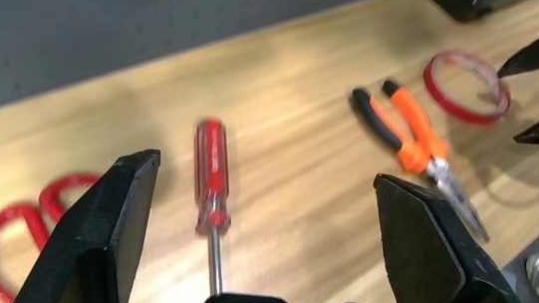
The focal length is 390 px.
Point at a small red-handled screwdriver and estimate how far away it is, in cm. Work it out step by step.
Location: (210, 158)
Edge pixels: (199, 207), (226, 206)
Size in the image = √((226 - 199)² + (207 - 206)²) = 27 px
Actual size ≈ 2.0 cm
Distance = focal length × actual size / size in the image = 390 × 2.0 / 27 = 28.9 cm
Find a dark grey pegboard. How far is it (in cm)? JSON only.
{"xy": [44, 2], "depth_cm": 23.6}
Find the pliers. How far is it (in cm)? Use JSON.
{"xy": [420, 154], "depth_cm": 32.0}
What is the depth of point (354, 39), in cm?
40.6
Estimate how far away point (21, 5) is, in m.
0.23
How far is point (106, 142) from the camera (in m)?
0.31
